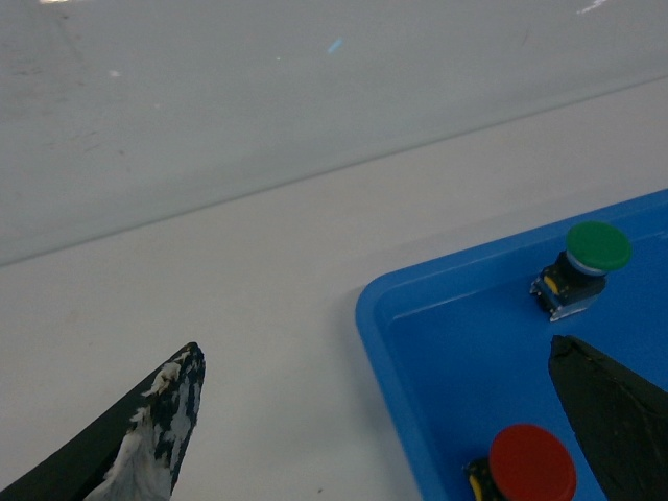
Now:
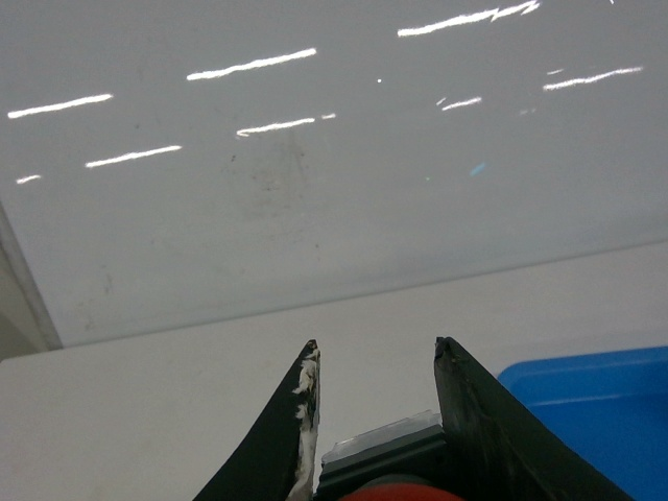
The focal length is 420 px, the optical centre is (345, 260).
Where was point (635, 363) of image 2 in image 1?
[489, 259]
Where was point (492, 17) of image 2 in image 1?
out of view
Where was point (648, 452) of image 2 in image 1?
[500, 345]
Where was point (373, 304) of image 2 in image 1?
[209, 221]
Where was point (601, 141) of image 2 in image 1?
[454, 6]
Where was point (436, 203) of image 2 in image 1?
[272, 87]
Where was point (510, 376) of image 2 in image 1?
[372, 294]
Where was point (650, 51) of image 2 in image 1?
out of view
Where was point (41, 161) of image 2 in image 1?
out of view
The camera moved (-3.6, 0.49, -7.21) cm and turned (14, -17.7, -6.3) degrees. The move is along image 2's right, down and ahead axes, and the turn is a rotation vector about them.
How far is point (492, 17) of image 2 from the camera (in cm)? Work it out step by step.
In image 1: out of view, so can't triangulate
Depth ≈ 42.4 cm
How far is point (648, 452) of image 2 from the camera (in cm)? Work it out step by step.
In image 1: (500, 345)
Lens distortion: small
Corrected for the turn = (500, 345) rotated by (-14, 17.7, 6.3) degrees = (679, 522)
Disparity in y = 522 - 452 = 70 px
Pixels from centre = 522 - 260 = 262 px
Depth = (focal length · move down - pixels from centre · move ahead) / disparity = (420 · 0.49 - 262 · (-7.21)) / 70 = (205.8 - (-1889.02)) / 70 = 2094.82 / 70 = 29.9 cm
